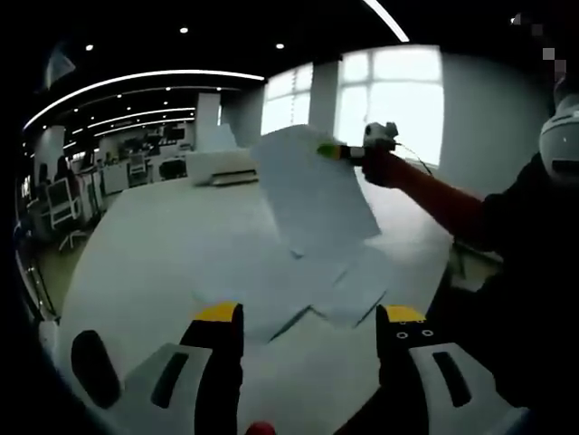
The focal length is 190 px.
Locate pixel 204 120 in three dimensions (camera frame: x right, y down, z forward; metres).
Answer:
(-3.075, -2.933, 4.602)

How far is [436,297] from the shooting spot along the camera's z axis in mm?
247

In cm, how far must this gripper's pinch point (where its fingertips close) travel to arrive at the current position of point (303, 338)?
9.4

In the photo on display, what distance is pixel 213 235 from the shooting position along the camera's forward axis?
365 mm

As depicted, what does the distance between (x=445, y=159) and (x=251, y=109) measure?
497.9 centimetres

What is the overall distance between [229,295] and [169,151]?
409.8 cm

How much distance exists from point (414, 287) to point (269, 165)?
0.364 m

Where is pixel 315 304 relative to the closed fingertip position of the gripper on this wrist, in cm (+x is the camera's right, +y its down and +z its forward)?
(1.4, 5.9, 9.9)

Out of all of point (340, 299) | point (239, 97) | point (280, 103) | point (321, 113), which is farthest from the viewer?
point (239, 97)

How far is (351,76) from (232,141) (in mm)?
2606

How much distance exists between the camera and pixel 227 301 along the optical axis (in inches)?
8.31

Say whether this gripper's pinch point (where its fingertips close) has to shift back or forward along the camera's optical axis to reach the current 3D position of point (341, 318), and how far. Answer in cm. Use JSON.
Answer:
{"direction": "forward", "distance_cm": 7.9}

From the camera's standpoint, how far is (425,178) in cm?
36.8

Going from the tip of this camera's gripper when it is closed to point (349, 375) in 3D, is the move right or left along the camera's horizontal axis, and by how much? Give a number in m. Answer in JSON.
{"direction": "right", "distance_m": 0.044}

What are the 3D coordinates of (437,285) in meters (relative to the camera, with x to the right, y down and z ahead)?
(0.225, 0.115, 0.256)

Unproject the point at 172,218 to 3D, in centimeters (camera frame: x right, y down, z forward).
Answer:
(-35.6, 0.3, 41.8)

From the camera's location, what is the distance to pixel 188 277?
23.6 centimetres

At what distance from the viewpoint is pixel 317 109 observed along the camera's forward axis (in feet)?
9.950

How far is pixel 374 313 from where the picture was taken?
8.33 inches

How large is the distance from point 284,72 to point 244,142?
7.985 ft

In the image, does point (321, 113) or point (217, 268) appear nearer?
point (217, 268)

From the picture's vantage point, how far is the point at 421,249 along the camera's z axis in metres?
0.367

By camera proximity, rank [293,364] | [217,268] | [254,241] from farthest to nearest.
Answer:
[254,241], [217,268], [293,364]

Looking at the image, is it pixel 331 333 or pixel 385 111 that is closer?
pixel 331 333

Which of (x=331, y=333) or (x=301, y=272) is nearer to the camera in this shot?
(x=331, y=333)

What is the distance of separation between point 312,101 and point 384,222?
3.351 metres

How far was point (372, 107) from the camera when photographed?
235.6 cm
